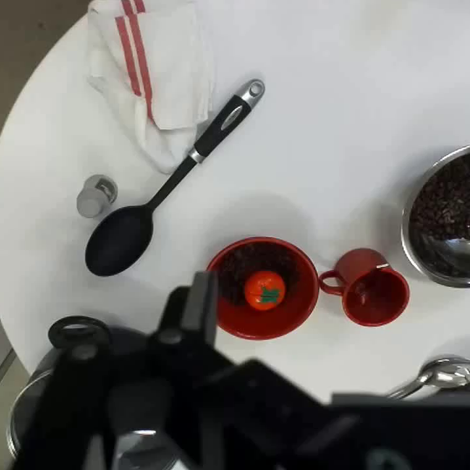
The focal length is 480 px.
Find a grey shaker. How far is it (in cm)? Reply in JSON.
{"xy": [95, 196], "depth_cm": 61.1}
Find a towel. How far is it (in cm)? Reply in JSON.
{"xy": [173, 71], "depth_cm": 59.3}
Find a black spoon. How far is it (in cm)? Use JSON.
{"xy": [121, 241], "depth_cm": 65.9}
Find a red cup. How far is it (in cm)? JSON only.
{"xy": [361, 261], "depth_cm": 68.9}
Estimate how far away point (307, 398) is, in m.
0.09
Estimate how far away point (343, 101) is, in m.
0.63
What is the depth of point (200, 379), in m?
0.10
